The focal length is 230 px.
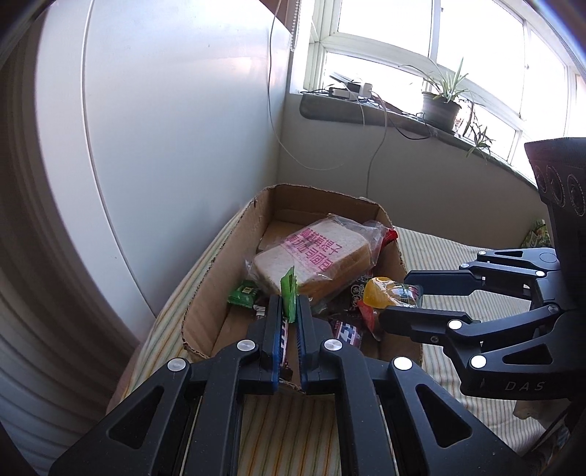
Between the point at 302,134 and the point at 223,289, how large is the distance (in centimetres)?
58.8

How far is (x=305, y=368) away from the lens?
73mm

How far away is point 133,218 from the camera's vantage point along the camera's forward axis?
0.539 ft

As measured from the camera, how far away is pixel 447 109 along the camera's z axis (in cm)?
49.3

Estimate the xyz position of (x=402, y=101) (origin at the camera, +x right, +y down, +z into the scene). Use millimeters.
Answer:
(712, -889, 1078)

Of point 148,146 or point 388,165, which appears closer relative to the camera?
point 148,146

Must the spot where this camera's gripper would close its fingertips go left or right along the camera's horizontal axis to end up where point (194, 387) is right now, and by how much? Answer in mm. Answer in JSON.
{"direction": "left", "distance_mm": 33}

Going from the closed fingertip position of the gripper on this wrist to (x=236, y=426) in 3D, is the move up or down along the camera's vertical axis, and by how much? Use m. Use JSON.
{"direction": "down", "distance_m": 0.017}

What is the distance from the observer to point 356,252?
0.200 metres

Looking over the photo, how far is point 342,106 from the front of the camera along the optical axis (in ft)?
1.839

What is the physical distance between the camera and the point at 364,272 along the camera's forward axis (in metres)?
0.212

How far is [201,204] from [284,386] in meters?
0.256

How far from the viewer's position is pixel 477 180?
0.567 meters

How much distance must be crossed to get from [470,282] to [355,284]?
0.405 ft

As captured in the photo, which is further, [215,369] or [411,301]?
[411,301]

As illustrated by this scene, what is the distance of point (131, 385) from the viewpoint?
132mm

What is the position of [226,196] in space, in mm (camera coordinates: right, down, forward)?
(-107, -81, 374)

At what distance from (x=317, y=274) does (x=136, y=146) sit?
19.1 cm

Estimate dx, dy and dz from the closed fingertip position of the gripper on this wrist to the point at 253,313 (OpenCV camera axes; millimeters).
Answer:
(-34, 34, 81)

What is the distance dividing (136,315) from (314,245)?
191 millimetres

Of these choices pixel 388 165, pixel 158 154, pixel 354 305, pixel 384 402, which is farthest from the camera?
pixel 388 165

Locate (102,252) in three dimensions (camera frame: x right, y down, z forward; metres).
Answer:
(-0.139, 0.006, 0.127)

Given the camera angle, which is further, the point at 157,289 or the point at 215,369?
the point at 157,289

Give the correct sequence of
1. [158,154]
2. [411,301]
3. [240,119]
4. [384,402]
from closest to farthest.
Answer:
[384,402]
[411,301]
[158,154]
[240,119]

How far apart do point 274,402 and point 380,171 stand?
68.1cm

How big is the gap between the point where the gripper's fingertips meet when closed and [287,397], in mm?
94

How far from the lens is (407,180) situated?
639mm
